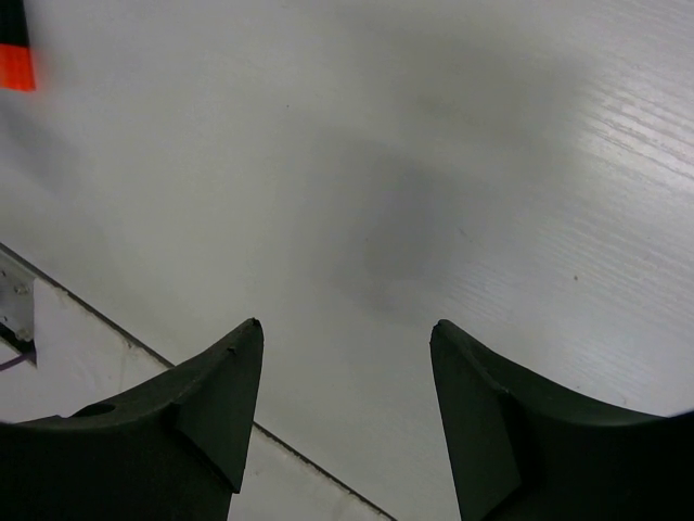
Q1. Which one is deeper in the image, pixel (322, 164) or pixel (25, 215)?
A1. Pixel (25, 215)

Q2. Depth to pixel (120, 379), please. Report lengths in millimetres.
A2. 413 mm

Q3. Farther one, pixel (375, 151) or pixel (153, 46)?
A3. Pixel (153, 46)

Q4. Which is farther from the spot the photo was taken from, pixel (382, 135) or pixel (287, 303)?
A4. Pixel (287, 303)

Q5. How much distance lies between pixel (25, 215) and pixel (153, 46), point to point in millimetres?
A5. 234 mm

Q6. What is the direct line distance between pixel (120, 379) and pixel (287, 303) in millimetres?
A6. 227 mm

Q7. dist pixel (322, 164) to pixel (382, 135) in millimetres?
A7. 42 mm

